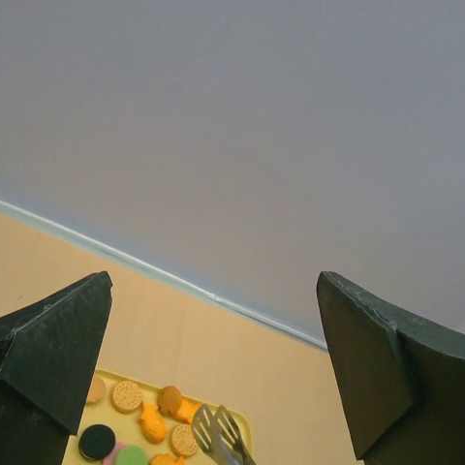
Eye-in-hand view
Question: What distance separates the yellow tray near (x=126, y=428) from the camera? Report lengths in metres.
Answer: 0.550 metres

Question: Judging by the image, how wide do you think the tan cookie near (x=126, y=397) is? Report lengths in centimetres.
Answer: 4.6 centimetres

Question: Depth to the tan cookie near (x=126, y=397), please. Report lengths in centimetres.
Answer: 57.3 centimetres

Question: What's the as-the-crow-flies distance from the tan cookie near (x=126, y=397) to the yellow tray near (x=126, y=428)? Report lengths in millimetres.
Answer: 43 millimetres

